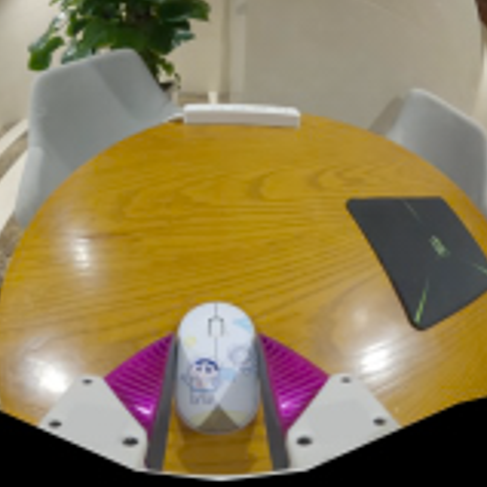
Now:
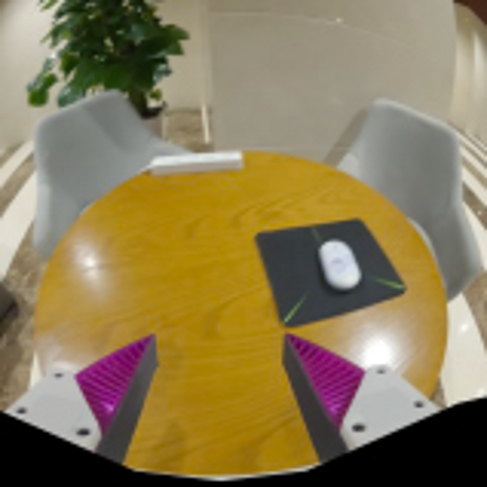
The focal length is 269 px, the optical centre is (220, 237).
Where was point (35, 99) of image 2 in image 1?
[36, 62]
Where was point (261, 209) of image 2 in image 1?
[341, 172]
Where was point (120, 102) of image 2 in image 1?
[134, 61]
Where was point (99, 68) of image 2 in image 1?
[112, 29]
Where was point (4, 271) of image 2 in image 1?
out of view
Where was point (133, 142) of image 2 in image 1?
[144, 106]
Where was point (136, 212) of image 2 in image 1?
[165, 162]
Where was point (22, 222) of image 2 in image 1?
[11, 199]
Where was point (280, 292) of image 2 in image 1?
[400, 279]
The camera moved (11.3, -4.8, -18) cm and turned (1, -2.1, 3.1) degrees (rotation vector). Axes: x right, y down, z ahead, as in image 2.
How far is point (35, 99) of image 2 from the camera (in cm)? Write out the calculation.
Same point in image 1: (36, 62)
Lens distortion: too large to triangulate
Depth by eye: about 124.0 cm
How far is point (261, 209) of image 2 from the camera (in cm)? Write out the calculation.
Same point in image 1: (341, 172)
Lens distortion: too large to triangulate
Depth by eye: about 56.0 cm
